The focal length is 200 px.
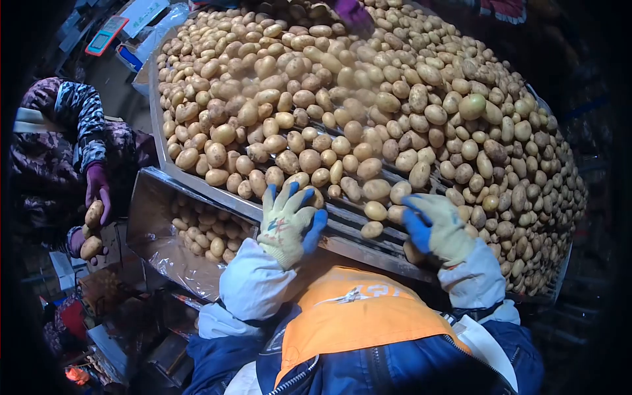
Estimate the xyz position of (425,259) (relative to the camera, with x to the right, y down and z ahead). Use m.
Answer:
(0.252, 0.152, 0.404)

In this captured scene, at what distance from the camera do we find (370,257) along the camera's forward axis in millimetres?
386

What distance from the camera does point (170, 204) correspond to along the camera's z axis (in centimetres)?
58.6

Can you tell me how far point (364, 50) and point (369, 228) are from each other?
1.490 feet

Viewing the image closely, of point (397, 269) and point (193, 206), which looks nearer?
point (397, 269)

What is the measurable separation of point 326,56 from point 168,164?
1.579 ft

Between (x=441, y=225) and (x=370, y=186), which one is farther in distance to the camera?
(x=370, y=186)

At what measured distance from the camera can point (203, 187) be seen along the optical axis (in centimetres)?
40.2

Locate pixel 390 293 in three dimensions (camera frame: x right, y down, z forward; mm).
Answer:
(122, 163, 287)

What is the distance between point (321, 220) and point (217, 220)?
1.419 ft

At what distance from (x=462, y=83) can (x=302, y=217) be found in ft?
1.58

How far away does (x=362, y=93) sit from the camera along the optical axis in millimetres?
451

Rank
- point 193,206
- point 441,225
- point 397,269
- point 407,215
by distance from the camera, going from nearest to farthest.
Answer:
point 441,225 < point 407,215 < point 397,269 < point 193,206

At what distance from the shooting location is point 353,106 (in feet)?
1.44

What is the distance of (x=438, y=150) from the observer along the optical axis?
44.2 cm

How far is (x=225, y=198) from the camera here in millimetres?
400

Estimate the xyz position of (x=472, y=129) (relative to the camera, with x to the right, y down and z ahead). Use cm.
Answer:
(37.2, -15.4, 35.8)

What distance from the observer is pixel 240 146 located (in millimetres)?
458

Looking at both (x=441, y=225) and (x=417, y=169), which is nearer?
(x=441, y=225)

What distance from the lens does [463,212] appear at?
38.3 cm

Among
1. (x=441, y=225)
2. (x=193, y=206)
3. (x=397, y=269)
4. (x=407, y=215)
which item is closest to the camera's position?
(x=441, y=225)

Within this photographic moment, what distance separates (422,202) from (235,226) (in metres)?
0.57

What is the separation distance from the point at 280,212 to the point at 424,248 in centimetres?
25.5
